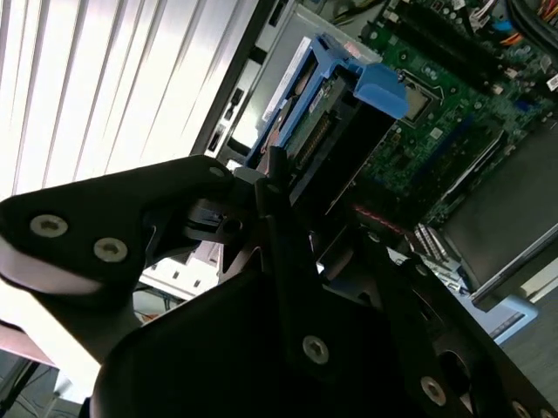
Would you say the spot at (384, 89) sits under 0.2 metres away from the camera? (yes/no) Yes.
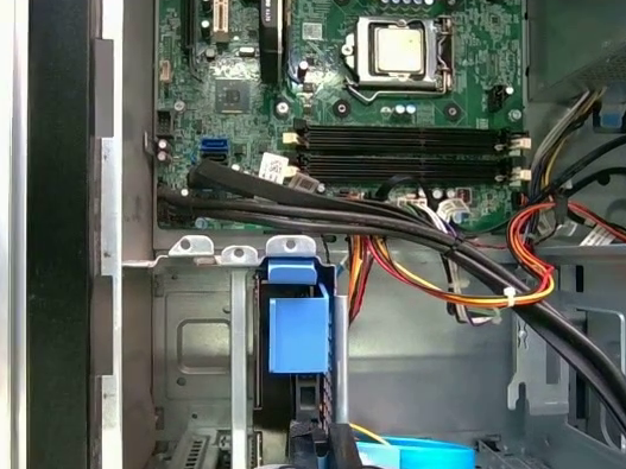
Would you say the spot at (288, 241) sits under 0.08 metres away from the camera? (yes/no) No.
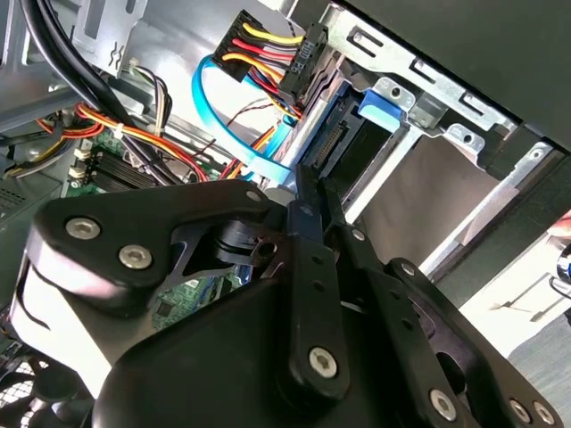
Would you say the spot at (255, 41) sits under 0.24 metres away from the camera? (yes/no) Yes.
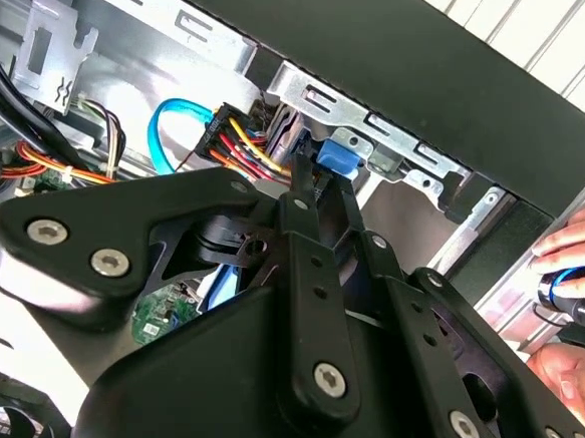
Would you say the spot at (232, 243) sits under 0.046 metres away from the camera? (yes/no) No.
